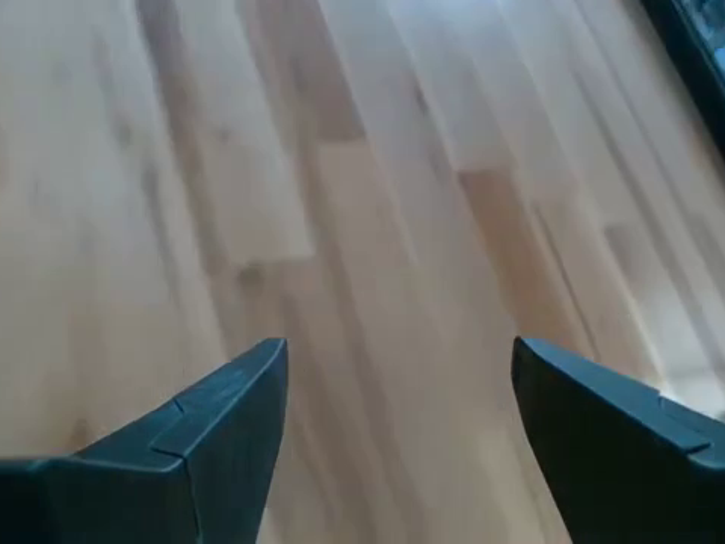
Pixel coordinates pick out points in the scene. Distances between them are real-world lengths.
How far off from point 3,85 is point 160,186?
0.060 meters

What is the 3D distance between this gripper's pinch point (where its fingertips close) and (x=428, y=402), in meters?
0.093

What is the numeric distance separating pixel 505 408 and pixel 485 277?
0.060 m

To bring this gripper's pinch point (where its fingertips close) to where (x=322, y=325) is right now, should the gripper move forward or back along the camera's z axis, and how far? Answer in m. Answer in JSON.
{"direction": "forward", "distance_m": 0.077}

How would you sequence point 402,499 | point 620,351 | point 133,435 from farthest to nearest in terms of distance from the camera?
1. point 620,351
2. point 402,499
3. point 133,435

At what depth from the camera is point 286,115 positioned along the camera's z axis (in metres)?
0.211

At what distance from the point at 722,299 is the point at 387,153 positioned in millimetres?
247

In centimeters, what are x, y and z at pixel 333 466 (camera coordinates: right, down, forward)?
(-1.0, 6.7, 17.0)

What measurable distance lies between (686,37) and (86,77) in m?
0.435

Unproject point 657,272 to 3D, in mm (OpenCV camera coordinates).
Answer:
(177, 0, 292)

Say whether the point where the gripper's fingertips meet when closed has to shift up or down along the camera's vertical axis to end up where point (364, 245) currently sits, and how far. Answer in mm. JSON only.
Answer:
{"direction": "up", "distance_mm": 30}

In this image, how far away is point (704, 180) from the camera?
356 mm

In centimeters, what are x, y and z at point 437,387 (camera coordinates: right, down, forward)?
(3.0, 4.7, 19.9)

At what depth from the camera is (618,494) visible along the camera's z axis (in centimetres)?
7.0

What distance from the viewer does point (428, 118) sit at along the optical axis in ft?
0.819

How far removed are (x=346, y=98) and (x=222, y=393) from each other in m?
0.185

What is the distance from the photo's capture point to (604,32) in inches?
14.37

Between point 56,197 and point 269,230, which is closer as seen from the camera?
point 56,197

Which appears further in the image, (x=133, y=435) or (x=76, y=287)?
(x=76, y=287)

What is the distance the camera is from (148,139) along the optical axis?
0.180 m

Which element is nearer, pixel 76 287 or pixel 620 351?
pixel 76 287

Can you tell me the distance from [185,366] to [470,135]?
184mm

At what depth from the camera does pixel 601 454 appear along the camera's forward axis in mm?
73

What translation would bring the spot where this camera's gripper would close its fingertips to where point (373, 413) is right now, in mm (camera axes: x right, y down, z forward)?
(-6, 34, 74)

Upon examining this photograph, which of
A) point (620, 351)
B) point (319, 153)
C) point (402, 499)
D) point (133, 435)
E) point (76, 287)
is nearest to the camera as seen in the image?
point (133, 435)

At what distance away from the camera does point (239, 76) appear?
20.7 cm

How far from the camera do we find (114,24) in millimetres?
190
